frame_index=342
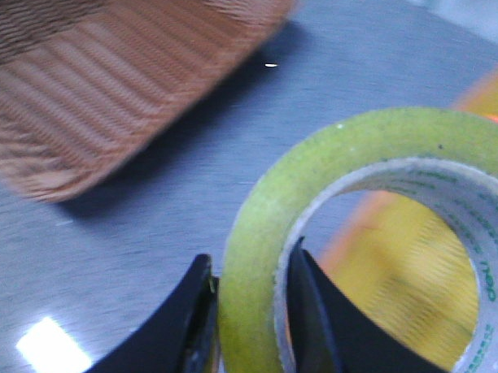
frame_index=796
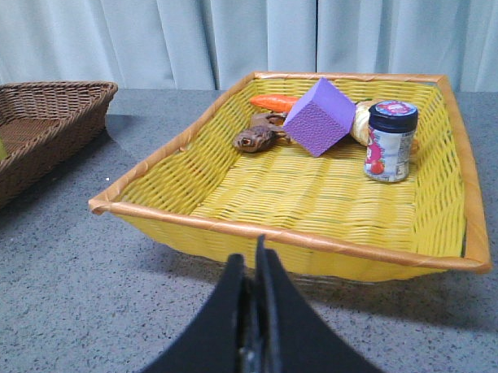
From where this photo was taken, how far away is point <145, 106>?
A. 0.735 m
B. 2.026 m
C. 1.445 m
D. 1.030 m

A. 0.735 m

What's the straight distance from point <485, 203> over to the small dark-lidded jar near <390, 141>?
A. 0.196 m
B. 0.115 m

B. 0.115 m

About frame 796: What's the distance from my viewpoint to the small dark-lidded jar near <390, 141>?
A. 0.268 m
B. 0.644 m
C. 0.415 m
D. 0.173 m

C. 0.415 m

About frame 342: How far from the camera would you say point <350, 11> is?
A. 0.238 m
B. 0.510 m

B. 0.510 m

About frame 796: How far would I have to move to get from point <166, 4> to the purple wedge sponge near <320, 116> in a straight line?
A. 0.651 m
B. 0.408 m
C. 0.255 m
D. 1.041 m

B. 0.408 m

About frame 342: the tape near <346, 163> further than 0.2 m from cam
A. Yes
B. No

B. No

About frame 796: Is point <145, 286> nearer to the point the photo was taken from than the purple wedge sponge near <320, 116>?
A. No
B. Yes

B. Yes

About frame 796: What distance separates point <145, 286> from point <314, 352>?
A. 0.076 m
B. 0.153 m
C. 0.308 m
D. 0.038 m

C. 0.308 m

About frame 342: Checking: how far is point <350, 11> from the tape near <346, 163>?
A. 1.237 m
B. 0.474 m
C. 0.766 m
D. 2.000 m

B. 0.474 m

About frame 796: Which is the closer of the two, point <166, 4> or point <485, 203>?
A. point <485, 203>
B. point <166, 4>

A. point <485, 203>

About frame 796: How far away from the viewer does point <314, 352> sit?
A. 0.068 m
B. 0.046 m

A. 0.068 m

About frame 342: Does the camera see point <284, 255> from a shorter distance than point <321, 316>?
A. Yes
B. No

B. No

